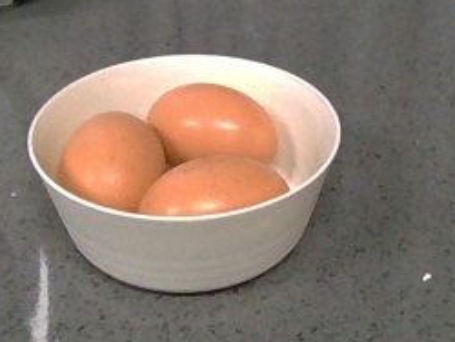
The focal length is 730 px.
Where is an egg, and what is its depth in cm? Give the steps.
Pixel: (201, 120)
Endpoints: (150, 125), (272, 120)
Span in the image = √((272 - 150)² + (125 - 120)²) = 122 px
Actual span ≈ 5.0 cm
Distance = focal length · actual span / span in the image = 730 · 5.0 / 122 = 29.9 cm
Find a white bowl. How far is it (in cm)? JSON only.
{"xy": [164, 253], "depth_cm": 23.9}
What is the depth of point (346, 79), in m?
0.409
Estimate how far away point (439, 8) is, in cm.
49.9
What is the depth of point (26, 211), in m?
0.305
